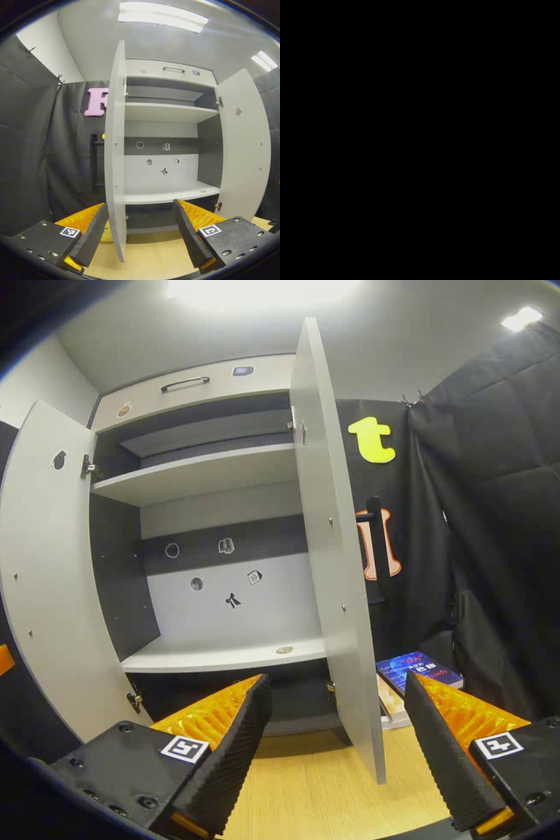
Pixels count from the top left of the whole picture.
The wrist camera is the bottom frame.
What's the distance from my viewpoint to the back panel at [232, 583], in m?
approximately 0.734 metres

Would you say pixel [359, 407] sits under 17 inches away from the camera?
no

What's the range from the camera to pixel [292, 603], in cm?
approximately 74.6 centimetres

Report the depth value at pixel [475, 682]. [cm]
approximately 82.5 centimetres

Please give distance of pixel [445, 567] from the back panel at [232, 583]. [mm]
approximately 868 millimetres

